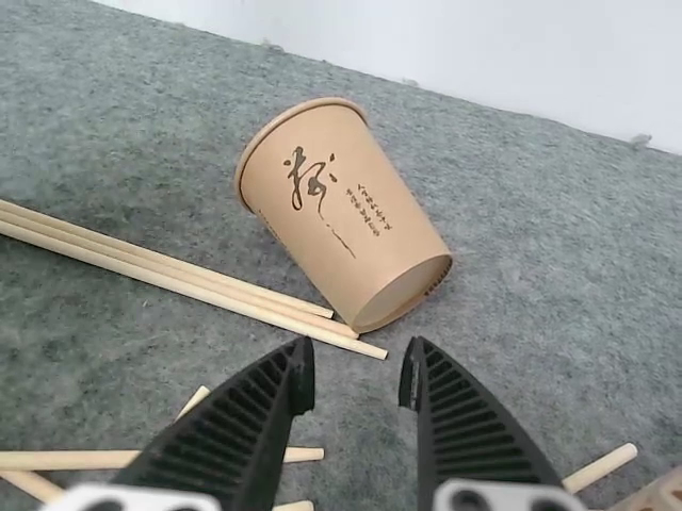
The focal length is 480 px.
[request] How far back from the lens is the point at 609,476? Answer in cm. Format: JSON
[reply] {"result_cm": 19.5}
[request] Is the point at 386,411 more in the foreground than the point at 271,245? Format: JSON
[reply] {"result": true}
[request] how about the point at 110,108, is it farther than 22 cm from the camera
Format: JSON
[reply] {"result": true}
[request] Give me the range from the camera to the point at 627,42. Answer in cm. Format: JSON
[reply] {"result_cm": 36.3}
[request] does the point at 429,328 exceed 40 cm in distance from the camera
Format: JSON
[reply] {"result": false}
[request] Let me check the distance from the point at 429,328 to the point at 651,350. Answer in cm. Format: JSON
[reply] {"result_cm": 11.4}
